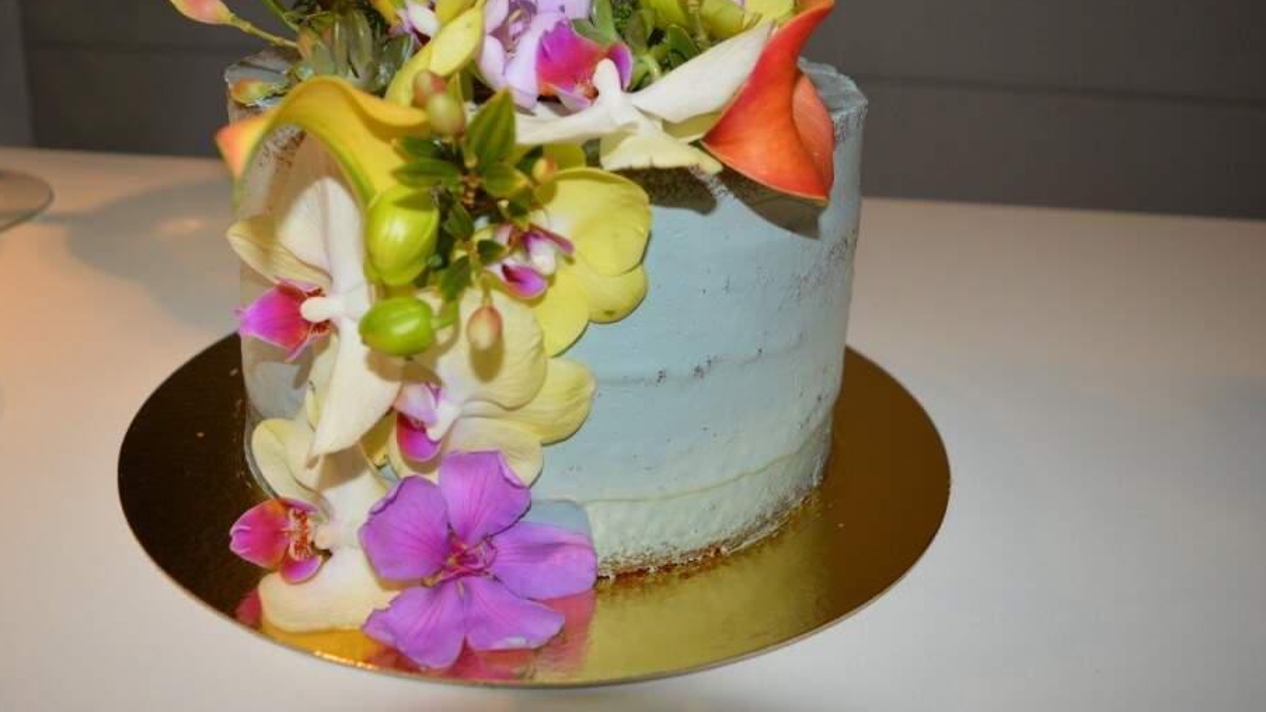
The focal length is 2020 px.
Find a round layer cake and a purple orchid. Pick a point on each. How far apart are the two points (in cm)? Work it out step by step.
Round layer cake: at (689, 360), depth: about 59.9 cm
Purple orchid: at (468, 564), depth: about 59.0 cm
Difference in the image plane: about 8.7 cm
Depth difference = 59.9 - 59.0 = 0.9 cm
Straight-line distance = sqrt(difference in the image plane^2 + depth difference^2) = sqrt(8.7^2 + 0.9^2) = 8.7 cm
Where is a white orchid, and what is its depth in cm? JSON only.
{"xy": [654, 110], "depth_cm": 55.6}
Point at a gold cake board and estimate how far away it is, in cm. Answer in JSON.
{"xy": [618, 611], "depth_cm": 60.1}
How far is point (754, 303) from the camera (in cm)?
60.3
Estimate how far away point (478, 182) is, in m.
0.539
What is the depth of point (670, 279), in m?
0.586
